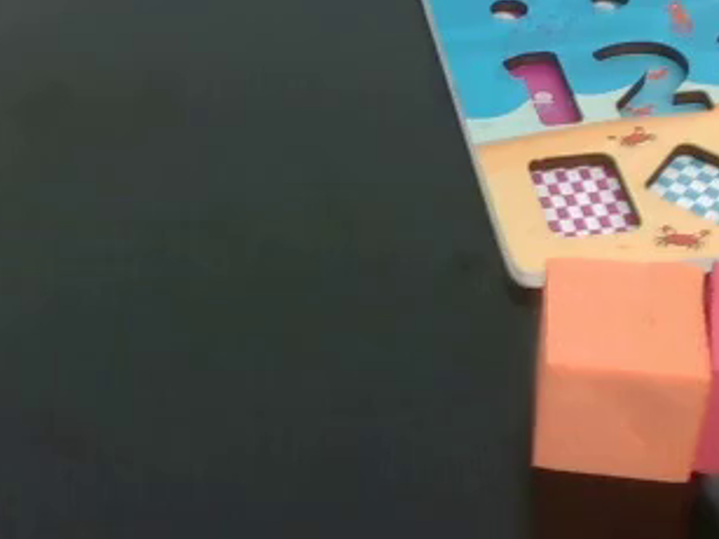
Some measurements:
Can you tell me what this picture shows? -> An orange block and part of a pinkish-red object sit at the right of a dark surface, next to a colourful beach-themed puzzle board with empty number and shape cutouts.
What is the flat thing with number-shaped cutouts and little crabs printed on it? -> A children's puzzle board
camera to pixel (x=607, y=530) distance pls -> 36.3 cm.
